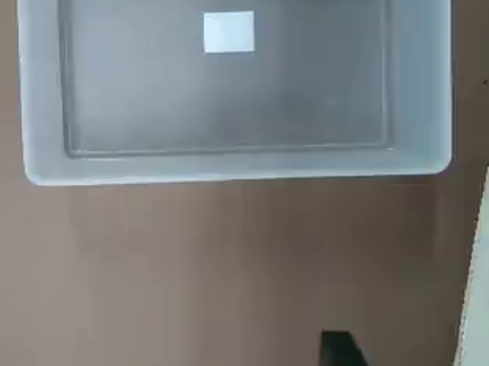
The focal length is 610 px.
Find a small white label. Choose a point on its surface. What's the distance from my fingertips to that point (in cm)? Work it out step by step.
Where the fingertips would meet: at (145, 340), depth ≈ 15.6 cm
Small white label: at (228, 30), depth ≈ 55.1 cm
Forward = object depth - fingertip depth = 55.1 - 15.6 = 39.5 cm
Right of the fingertips ≈ 5.5 cm
Down from the fingertips ≈ -15.4 cm
Total distance = sqrt(forward^2 + right^2 + down^2) = sqrt(39.5^2 + 5.5^2 + (-15.4)^2) = 42.8 cm
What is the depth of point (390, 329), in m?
0.565
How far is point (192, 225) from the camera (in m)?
0.560
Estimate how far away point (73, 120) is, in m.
0.557
